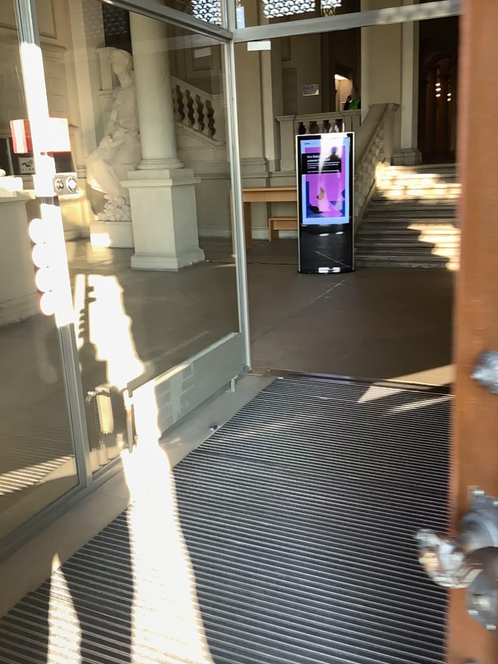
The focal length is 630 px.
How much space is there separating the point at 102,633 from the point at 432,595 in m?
1.14

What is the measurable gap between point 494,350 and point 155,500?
234cm

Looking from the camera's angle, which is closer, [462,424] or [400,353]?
[462,424]

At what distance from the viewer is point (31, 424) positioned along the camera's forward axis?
3890mm

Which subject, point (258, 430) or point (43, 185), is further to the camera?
point (258, 430)

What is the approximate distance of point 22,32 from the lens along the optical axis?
2.50 meters

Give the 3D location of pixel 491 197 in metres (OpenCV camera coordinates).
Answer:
(0.31, -0.17, 0.79)

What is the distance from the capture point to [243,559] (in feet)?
8.16

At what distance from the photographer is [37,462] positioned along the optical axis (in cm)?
340

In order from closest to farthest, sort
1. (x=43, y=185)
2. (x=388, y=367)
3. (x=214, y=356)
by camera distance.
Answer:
(x=43, y=185) < (x=214, y=356) < (x=388, y=367)

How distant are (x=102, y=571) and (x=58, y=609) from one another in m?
0.23

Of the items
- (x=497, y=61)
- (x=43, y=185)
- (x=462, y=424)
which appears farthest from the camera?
(x=43, y=185)

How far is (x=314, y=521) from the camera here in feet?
8.94

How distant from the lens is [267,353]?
4970 millimetres

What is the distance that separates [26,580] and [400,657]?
1390 mm

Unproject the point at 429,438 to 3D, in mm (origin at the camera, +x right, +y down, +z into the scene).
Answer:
(995, 588, 3458)

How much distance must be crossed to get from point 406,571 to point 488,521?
5.29ft

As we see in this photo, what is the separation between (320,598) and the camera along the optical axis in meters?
2.25

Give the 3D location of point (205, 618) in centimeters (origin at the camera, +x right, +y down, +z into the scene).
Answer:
(-15, 98, 218)

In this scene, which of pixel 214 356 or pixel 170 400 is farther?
pixel 214 356

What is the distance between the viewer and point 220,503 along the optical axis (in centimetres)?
290

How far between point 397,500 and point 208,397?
1598 millimetres

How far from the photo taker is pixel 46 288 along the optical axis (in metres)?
2.79
